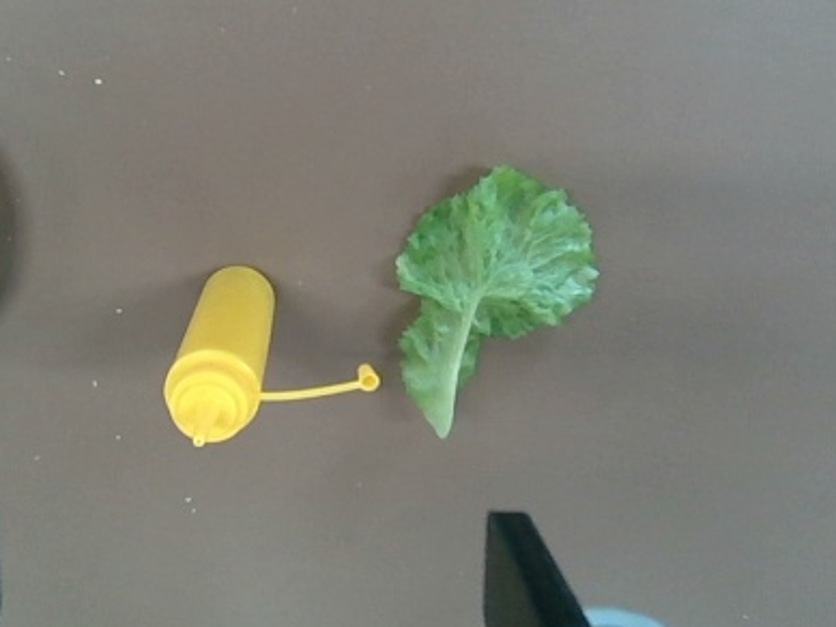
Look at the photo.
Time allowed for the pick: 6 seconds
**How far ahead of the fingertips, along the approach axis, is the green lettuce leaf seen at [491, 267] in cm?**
~35.1 cm

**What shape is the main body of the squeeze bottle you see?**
Roughly cylindrical

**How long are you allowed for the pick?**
6 seconds

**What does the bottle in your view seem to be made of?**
Plastic

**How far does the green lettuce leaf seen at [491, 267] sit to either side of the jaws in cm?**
right: 12.9 cm

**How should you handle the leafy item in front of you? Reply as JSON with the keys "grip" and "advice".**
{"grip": "gentle", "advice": "Pinch it lightly by the thick stem and avoid crushing the ruffled edges."}

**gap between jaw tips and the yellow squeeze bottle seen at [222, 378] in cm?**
~23.5 cm

